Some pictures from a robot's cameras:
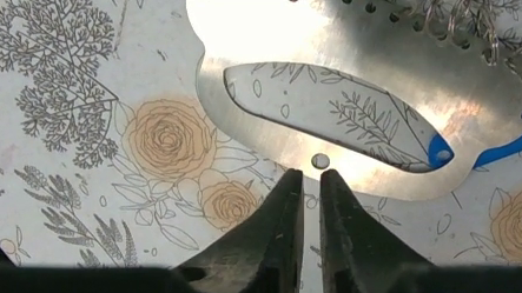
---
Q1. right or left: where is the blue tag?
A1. right

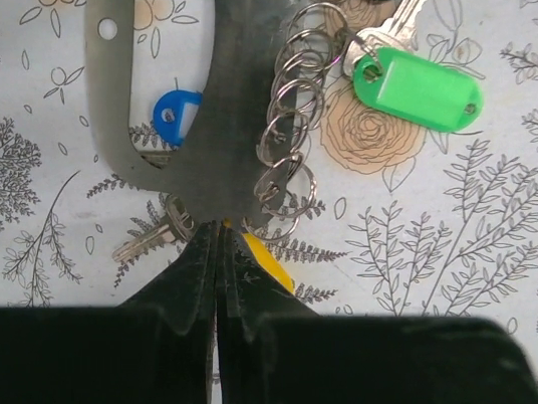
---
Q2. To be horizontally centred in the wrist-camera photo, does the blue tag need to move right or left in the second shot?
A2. right

